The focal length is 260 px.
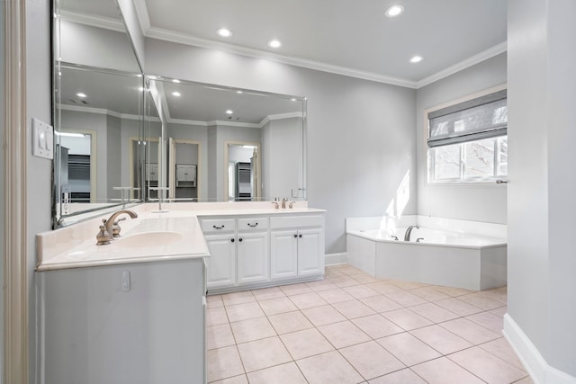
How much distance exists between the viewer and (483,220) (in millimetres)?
3354

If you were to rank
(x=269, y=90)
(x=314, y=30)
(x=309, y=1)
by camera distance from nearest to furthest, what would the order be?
1. (x=309, y=1)
2. (x=314, y=30)
3. (x=269, y=90)

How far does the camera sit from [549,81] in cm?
144

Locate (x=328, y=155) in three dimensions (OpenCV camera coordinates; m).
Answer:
(0.56, -0.51, 3.67)

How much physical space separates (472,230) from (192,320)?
3672 millimetres

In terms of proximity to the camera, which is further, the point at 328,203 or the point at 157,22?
the point at 328,203

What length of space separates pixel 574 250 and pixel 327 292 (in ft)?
6.27

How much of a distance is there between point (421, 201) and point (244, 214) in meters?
2.99

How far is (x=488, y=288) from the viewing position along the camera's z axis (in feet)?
9.29

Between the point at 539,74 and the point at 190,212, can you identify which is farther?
the point at 190,212

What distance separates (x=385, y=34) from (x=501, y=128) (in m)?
1.77

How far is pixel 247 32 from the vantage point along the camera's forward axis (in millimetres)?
2859

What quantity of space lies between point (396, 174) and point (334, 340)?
296 cm

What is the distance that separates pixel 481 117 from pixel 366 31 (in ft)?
6.13

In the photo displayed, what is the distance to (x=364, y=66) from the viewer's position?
3652 mm

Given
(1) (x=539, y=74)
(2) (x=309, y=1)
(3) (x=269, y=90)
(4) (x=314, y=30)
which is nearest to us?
(1) (x=539, y=74)

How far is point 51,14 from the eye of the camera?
104 cm

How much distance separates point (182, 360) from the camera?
111 centimetres

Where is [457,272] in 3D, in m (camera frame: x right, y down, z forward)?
(1.85, 0.87, 2.88)

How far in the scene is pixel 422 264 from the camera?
3.03 metres

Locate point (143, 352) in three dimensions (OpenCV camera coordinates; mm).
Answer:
(-579, 642, 1061)

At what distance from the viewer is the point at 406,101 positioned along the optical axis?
4.23 metres

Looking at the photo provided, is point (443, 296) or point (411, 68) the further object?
point (411, 68)
